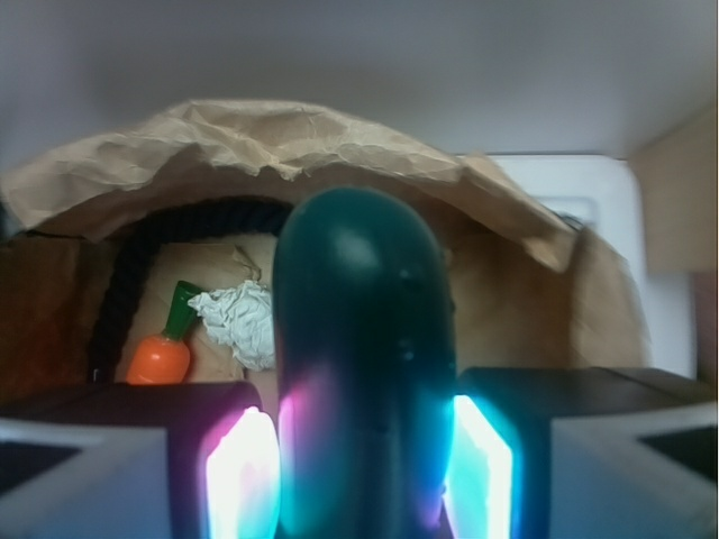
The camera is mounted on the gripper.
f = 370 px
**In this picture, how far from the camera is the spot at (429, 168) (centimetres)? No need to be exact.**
11 cm

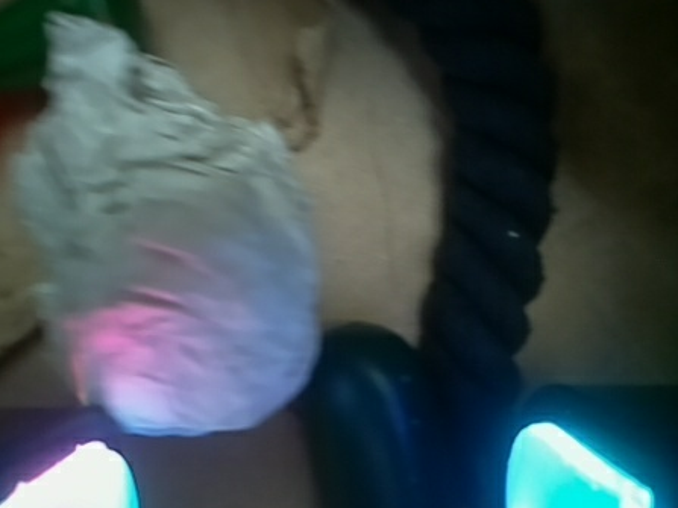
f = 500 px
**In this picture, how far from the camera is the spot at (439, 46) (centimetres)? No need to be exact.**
9 cm

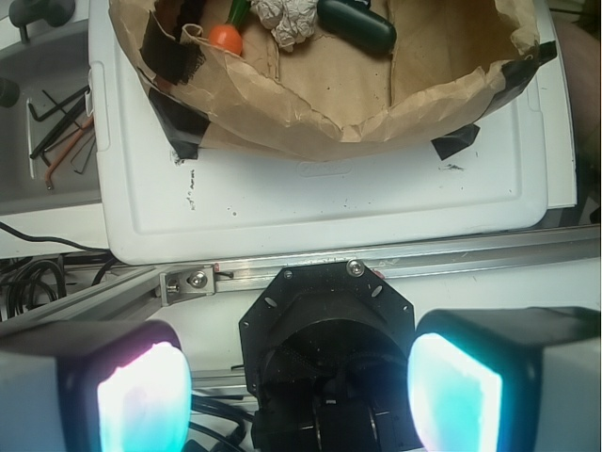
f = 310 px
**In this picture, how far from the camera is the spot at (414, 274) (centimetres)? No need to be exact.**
28 cm

